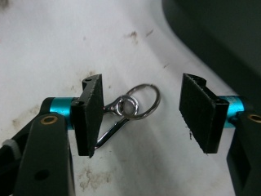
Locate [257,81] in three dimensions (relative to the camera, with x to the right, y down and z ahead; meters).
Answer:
(0.074, -0.010, 0.104)

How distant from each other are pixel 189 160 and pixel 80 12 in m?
0.161

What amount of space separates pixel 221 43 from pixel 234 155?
70mm

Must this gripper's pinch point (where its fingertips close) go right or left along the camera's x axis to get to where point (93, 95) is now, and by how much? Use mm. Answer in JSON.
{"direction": "left", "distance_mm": 26}

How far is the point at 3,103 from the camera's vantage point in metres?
0.144

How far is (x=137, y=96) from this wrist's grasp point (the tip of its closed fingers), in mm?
21

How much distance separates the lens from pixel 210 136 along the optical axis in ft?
0.262

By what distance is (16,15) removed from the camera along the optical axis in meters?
0.181

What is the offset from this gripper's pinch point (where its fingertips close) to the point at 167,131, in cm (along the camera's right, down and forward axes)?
(1.8, 1.6, 0.8)

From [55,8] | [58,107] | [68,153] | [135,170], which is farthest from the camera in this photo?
[55,8]

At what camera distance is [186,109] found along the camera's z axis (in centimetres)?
11.0

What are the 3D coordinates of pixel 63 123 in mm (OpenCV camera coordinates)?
(-27, 10, 71)

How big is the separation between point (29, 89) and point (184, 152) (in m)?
0.131

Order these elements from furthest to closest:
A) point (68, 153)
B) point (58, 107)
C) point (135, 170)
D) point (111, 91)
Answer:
point (111, 91)
point (135, 170)
point (58, 107)
point (68, 153)

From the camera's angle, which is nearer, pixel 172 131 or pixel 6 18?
pixel 172 131

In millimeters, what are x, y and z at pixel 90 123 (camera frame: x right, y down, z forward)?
(-19, 12, 83)

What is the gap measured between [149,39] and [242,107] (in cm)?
9.4

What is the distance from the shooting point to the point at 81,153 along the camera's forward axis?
8.1 cm

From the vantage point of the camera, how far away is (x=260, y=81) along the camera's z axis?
0.102 metres

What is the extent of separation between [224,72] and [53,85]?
13.0 centimetres

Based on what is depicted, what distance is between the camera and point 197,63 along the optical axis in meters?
0.136

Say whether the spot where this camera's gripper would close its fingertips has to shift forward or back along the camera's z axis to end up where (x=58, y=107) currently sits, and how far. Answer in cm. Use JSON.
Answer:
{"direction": "back", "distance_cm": 3.2}

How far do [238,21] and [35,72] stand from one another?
174 millimetres

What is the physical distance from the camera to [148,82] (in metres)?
0.135

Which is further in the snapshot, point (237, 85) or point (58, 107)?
point (237, 85)

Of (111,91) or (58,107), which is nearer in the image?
(58,107)

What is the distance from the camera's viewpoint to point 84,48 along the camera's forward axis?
154 mm
